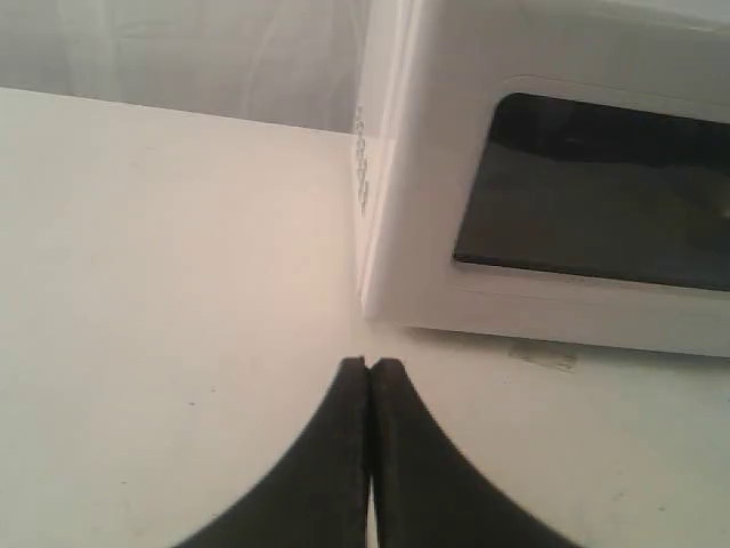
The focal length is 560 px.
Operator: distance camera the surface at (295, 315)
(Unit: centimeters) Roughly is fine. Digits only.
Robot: 43
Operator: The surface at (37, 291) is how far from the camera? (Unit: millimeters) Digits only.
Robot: 408
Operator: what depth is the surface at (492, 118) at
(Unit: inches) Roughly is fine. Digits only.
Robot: 12
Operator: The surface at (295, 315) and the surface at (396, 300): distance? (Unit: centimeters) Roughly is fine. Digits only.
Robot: 8
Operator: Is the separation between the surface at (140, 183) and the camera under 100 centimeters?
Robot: Yep.
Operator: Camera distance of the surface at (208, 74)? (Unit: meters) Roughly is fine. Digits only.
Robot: 0.77
